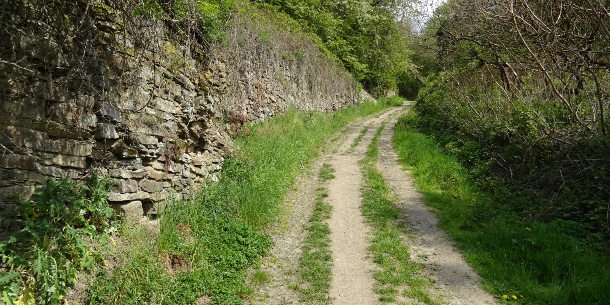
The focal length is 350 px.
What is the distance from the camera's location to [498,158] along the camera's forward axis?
28.3 feet

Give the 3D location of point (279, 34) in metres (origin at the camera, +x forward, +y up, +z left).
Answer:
(12.62, 4.24, 0.90)

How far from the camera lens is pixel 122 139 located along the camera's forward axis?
443 cm

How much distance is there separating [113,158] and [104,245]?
3.85ft

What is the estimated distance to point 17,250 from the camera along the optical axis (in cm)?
303

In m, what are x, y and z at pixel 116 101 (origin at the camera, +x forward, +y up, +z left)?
(4.40, 0.63, 2.36)

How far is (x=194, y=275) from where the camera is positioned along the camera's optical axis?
165 inches

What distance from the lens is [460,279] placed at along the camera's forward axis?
459 centimetres

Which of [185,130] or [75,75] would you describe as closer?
[75,75]

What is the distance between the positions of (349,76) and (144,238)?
18950 millimetres

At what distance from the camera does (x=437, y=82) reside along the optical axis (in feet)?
52.0

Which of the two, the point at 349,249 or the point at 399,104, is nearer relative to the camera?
the point at 349,249

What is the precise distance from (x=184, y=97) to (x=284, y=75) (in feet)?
22.7

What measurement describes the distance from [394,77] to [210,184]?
80.8 feet

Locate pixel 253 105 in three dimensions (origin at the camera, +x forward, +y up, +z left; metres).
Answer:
(9.55, 1.27, 1.39)

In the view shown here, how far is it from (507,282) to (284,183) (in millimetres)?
4502

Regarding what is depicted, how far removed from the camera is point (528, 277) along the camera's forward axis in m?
4.53

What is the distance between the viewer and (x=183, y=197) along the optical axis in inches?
215

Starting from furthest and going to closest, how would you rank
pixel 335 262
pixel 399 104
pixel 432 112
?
pixel 399 104 > pixel 432 112 > pixel 335 262

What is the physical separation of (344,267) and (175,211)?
8.23 ft

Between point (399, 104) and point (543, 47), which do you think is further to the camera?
point (399, 104)

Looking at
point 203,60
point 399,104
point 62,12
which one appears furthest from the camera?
point 399,104

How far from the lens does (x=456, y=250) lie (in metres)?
5.39
